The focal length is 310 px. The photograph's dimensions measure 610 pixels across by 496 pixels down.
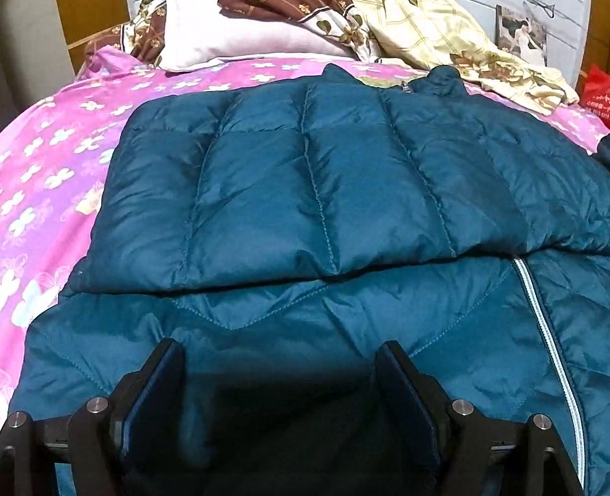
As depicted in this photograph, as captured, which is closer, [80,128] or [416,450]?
[416,450]

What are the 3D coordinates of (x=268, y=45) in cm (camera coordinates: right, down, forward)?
(-6.3, -41.5, 52.4)

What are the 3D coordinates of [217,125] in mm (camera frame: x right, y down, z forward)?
(-61, -89, 202)

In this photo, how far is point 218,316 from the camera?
12.3 cm

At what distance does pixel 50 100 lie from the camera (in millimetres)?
400

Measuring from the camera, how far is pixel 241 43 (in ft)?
1.656

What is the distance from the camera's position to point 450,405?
0.071 meters

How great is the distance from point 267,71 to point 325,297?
45.8 cm

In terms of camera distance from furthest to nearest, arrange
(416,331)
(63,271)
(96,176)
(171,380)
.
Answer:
(96,176)
(63,271)
(416,331)
(171,380)

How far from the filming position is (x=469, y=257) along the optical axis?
14.5cm

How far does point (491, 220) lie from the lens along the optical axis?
0.135 meters

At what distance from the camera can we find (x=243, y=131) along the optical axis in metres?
0.195

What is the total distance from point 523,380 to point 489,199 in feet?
0.310

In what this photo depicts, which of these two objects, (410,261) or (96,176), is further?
(96,176)

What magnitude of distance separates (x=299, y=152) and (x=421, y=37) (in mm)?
780

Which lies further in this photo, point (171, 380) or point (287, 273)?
point (287, 273)

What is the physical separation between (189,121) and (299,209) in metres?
0.125

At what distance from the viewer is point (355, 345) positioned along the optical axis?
0.369 ft

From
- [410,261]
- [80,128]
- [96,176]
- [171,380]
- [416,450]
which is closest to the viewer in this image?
[416,450]

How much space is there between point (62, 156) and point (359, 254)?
15.18 inches

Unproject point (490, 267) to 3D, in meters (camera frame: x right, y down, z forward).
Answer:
(0.100, 0.009, 0.143)

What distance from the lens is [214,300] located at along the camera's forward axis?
5.04 inches

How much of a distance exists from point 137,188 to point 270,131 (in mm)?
93
